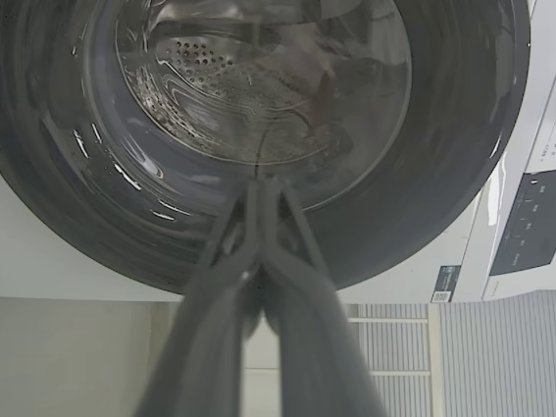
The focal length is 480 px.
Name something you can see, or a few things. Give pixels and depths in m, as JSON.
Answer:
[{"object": "door", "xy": [240, 54], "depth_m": 0.463}]

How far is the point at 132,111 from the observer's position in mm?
500

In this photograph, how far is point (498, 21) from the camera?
36.7 centimetres

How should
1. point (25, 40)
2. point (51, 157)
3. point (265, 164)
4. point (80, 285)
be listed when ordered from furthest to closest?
point (80, 285)
point (265, 164)
point (51, 157)
point (25, 40)

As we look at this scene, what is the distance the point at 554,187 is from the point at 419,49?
24.8cm

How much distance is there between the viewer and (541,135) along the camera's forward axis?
479mm

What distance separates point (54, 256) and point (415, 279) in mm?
437

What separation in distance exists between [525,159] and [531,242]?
0.130 meters

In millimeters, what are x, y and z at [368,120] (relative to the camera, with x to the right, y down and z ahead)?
(88, -87, 469)

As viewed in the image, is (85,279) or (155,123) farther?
(85,279)

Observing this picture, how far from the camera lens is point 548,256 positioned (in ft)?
1.962

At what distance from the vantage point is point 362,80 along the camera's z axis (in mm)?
452

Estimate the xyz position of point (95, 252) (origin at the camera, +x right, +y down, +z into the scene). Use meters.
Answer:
(-0.195, 0.047, 0.521)

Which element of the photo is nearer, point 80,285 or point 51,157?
point 51,157

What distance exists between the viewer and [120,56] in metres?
0.465

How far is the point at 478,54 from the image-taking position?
38.7 centimetres

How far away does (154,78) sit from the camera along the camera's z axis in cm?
48.2

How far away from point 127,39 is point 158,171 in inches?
5.59
